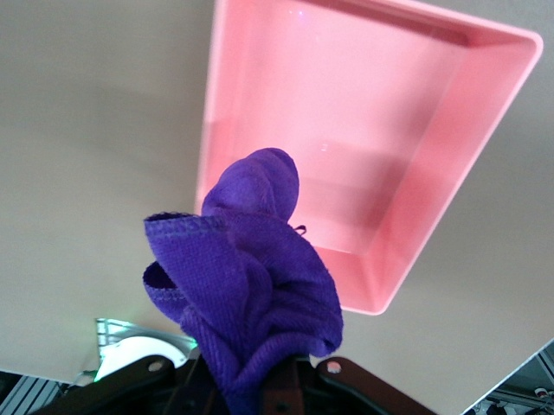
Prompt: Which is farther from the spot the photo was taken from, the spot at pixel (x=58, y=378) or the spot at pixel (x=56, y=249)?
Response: spot at pixel (x=58, y=378)

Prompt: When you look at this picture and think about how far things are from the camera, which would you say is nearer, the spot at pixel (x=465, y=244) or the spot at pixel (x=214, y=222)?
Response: spot at pixel (x=214, y=222)

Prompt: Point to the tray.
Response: (x=347, y=104)

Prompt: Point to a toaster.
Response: not visible

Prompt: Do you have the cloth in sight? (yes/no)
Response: yes

